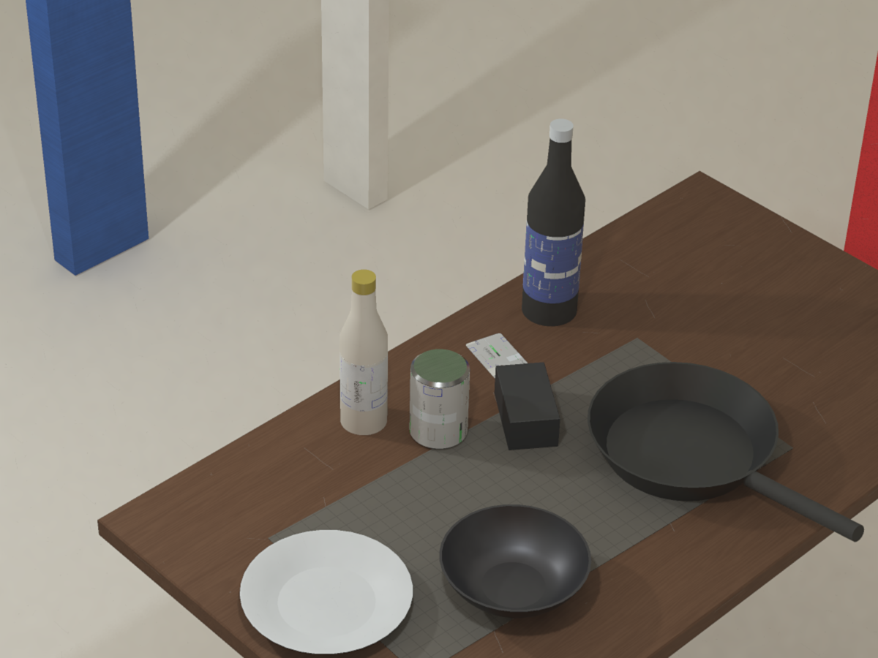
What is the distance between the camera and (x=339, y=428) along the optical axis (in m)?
2.788

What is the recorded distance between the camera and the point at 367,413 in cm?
275.6

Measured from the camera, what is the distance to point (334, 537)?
2602 mm

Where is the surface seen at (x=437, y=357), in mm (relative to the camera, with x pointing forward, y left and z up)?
(2728, 1, -35)

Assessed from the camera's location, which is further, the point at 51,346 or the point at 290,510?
the point at 51,346

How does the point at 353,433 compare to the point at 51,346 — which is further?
the point at 51,346

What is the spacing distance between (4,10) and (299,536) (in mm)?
2542

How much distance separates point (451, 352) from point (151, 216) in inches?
63.63

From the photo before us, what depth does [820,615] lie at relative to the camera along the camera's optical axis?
3.429 meters

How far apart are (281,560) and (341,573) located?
73 mm

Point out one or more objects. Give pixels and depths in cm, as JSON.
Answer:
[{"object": "bottle", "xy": [364, 360], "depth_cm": 270.1}]

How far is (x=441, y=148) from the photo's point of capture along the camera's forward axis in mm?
4431

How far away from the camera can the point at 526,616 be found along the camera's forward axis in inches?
98.07

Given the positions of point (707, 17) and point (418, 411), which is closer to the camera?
point (418, 411)

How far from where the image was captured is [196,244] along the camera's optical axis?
4.157m

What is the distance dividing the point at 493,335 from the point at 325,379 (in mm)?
958

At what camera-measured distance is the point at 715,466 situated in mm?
2738

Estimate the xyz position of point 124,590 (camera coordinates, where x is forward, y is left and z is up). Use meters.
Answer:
(3.439, 0.496, -0.413)
